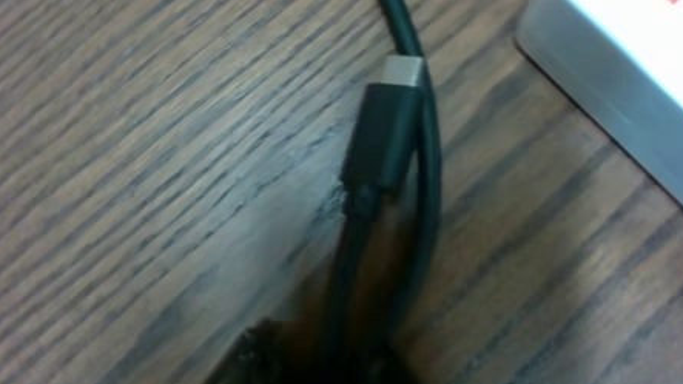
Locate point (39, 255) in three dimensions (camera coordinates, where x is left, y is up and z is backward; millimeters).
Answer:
(65, -14, -105)

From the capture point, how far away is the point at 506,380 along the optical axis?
99mm

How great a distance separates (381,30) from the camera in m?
0.107

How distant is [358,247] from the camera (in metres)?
0.099

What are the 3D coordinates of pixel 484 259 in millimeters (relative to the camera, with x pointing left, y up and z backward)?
(-29, -14, -101)

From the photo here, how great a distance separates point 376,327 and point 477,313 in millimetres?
20

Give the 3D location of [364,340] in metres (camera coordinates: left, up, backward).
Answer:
(-0.005, -0.029, -0.100)

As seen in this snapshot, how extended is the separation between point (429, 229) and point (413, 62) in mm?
33

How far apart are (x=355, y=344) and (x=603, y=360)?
48 mm

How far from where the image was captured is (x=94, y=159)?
0.350ft

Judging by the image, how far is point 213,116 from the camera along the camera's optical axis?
0.349 ft

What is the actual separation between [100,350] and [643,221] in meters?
0.114

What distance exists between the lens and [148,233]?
0.105m

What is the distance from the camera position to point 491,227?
4.01 inches

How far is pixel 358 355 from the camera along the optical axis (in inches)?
3.91

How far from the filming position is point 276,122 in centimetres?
10.6

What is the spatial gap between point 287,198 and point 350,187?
0.015 metres
